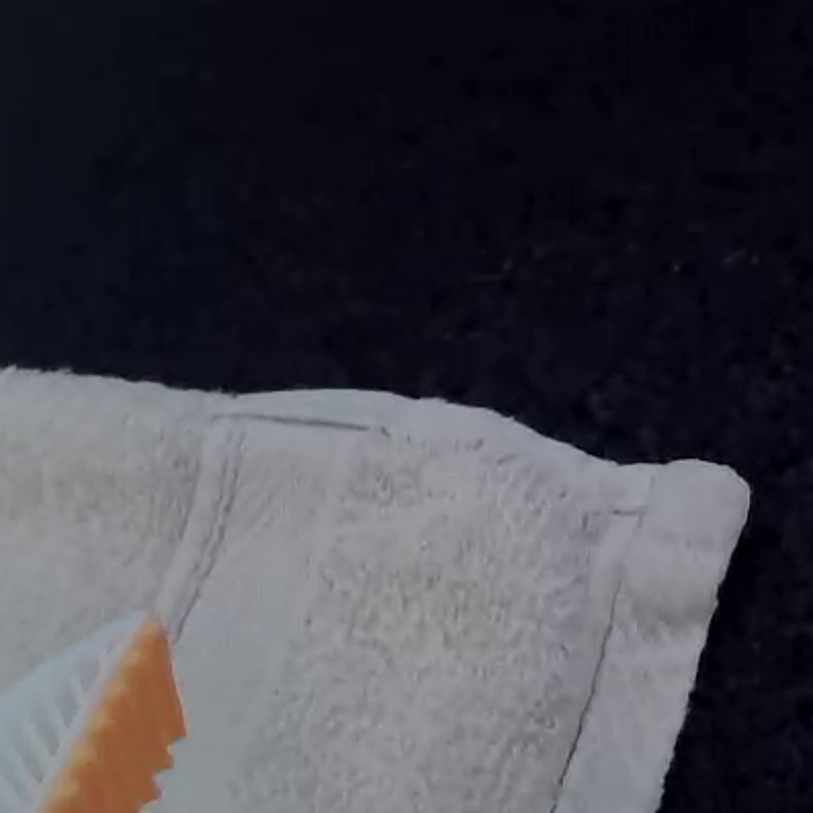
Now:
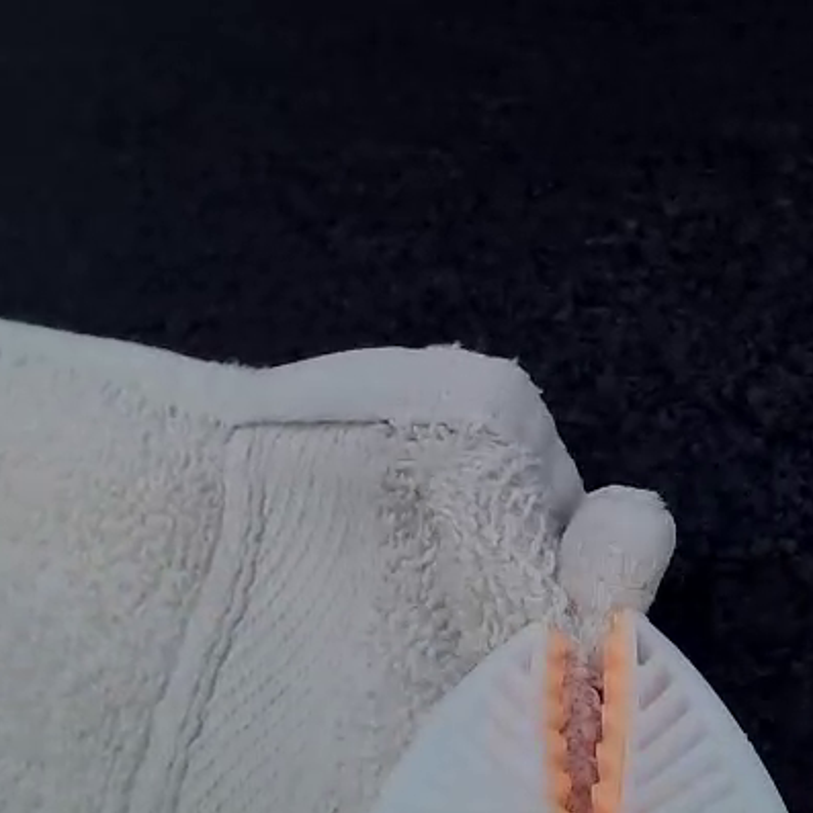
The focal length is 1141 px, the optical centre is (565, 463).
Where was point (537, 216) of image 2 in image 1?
[435, 257]
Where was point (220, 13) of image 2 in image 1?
[189, 80]
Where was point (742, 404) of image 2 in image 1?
[584, 406]
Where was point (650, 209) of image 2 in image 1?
[522, 253]
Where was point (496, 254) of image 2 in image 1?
[401, 288]
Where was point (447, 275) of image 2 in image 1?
[362, 304]
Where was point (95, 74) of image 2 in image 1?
[82, 128]
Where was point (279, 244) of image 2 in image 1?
[231, 277]
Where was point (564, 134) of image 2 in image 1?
[460, 191]
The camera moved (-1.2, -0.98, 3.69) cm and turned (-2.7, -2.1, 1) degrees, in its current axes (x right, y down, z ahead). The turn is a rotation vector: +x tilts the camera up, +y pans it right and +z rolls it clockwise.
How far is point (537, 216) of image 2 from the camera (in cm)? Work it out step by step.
In image 1: (435, 257)
Lens distortion: small
Corrected for the turn = (435, 257) rotated by (2.7, 2.1, -1) degrees = (472, 204)
Parallax in x = 472 − 537 = -65 px
Pixels from centre = 472 − 565 = -93 px
Depth = (focal length × move right − pixels from centre × move ahead) ÷ parallax = (1141 × (-1.2) − (-93) × 3.69) ÷ (-65) = (-1369.2 − (-343.17)) ÷ (-65) = -1026.03 ÷ (-65) = 15.8 cm
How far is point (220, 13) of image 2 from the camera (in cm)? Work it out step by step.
In image 1: (189, 80)
Lens distortion: too large to triangulate
Depth by eye ≈ 19.2 cm
